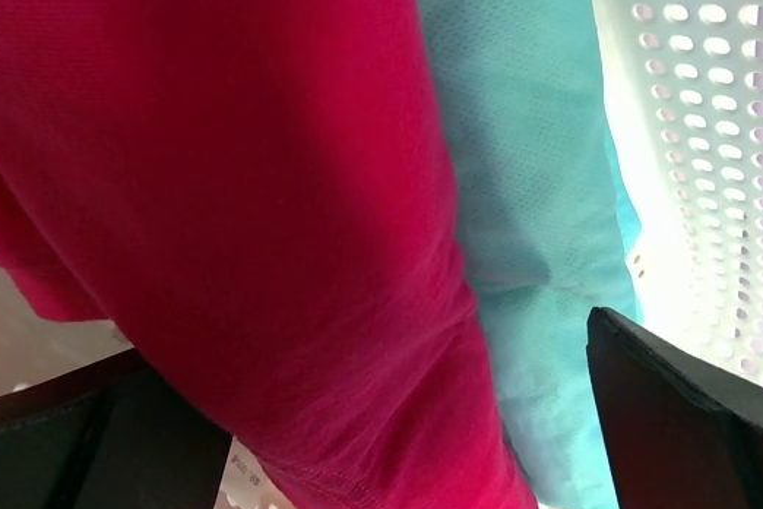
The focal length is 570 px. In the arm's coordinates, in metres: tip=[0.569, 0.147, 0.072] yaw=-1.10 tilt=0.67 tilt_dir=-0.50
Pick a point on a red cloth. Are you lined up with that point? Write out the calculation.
Red cloth: pixel (209, 120)
Spot straight below the gripper: (421, 316)
Offset right in the picture ≈ -0.047 m
Offset up in the picture ≈ 0.067 m
Picture right, in the arm's axes = (cos(yaw), sin(yaw)) = (cos(-1.10), sin(-1.10)) = (0.454, -0.891)
Picture up, in the arm's axes = (-sin(yaw), cos(yaw)) = (0.891, 0.454)
Move = offset right × picture right + offset up × picture up = -0.047 × (0.454, -0.891) + 0.067 × (0.891, 0.454) = (0.038, 0.072) m
Target = tip + move = (0.569, 0.147) + (0.038, 0.072) = (0.607, 0.219) m
Distance to move = √(0.038² + 0.072²) = 0.081 m
Lined up (within 0.02 m)? 0.081 ≥ 0.02, so no
